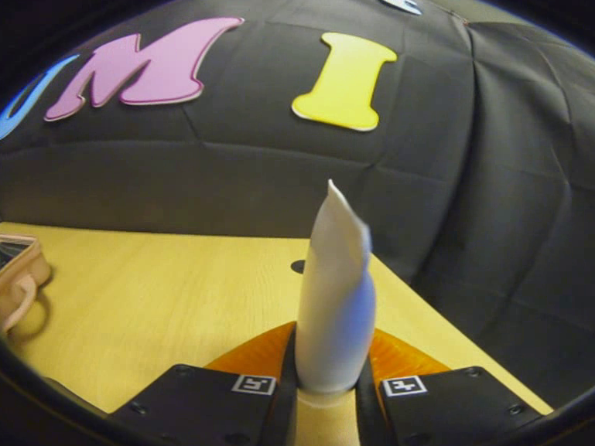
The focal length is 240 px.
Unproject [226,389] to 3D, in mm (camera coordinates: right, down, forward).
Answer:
(-28, 64, 57)

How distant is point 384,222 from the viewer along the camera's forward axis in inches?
22.49

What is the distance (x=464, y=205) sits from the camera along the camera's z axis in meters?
0.554

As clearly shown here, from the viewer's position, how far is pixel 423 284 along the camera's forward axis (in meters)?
0.690

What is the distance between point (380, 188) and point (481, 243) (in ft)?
1.176

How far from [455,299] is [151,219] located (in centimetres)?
88.4

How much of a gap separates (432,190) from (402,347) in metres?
0.581

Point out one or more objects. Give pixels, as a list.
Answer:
- upright white tube [336, 305]

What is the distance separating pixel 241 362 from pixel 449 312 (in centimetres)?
77.5

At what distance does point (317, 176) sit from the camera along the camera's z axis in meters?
0.473

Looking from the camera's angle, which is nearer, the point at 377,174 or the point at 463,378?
the point at 463,378

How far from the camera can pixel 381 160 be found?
1.577ft

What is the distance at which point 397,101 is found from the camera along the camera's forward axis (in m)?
0.408

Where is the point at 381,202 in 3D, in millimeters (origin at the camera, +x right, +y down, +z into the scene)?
(200, -58, 539)

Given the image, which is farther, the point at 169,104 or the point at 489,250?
the point at 489,250

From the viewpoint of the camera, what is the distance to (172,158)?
0.384 m

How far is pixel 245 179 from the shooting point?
44.5 cm

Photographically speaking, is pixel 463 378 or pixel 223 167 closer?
pixel 463 378
